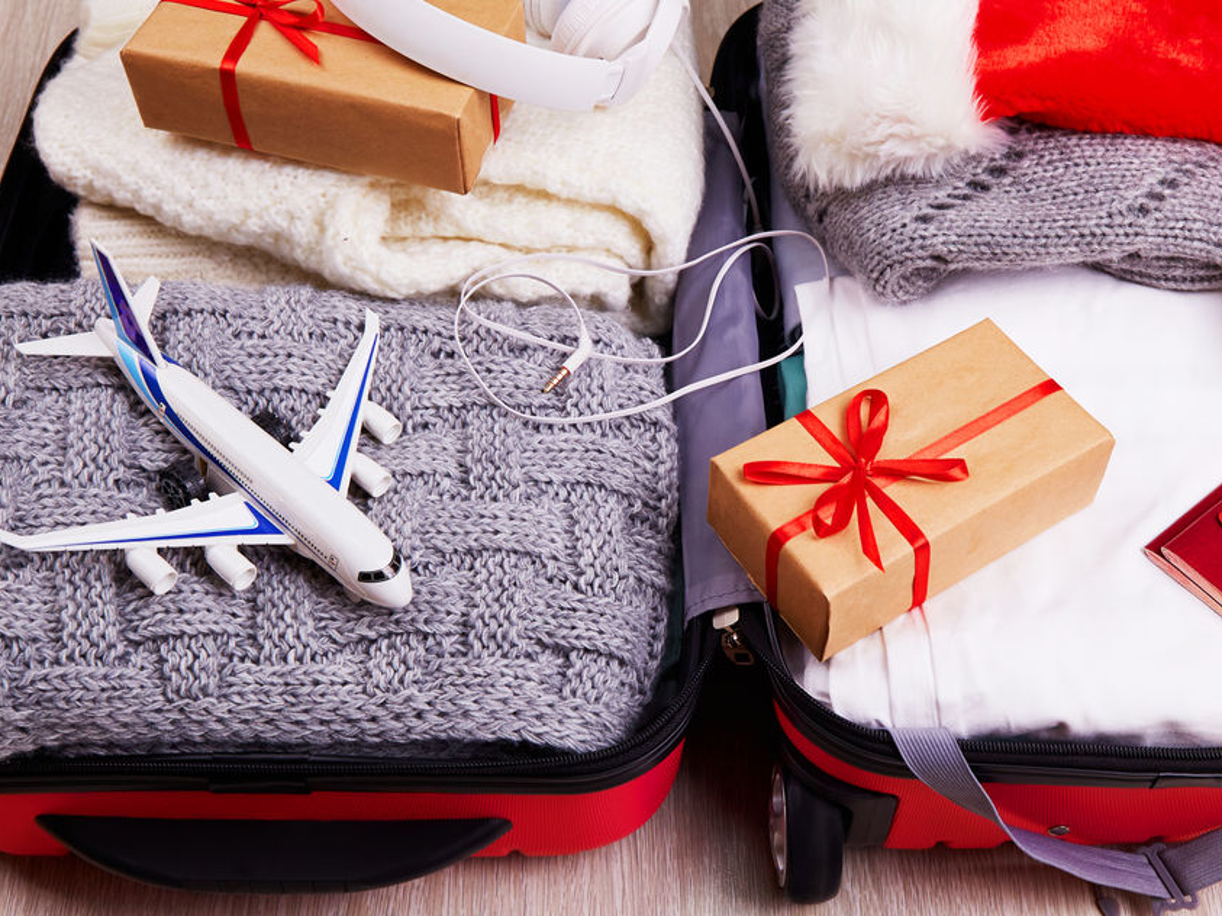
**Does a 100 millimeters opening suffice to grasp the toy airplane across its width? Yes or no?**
No.

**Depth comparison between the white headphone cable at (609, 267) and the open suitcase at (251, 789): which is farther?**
The white headphone cable.

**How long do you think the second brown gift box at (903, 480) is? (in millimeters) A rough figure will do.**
~168 millimeters.

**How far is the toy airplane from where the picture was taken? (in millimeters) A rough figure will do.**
~688 millimeters.

